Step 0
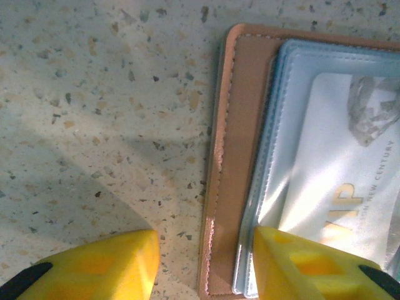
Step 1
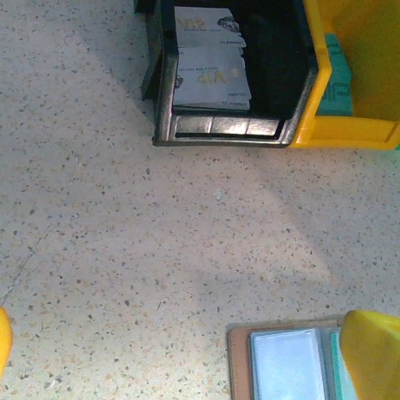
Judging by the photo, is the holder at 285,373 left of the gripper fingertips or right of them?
Right.
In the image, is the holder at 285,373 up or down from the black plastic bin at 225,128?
Down.
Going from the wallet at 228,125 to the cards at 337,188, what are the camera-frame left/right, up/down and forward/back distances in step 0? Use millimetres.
Right 42 millimetres / down 22 millimetres / forward 11 millimetres.
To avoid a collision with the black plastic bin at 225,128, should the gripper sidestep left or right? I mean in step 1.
Left.
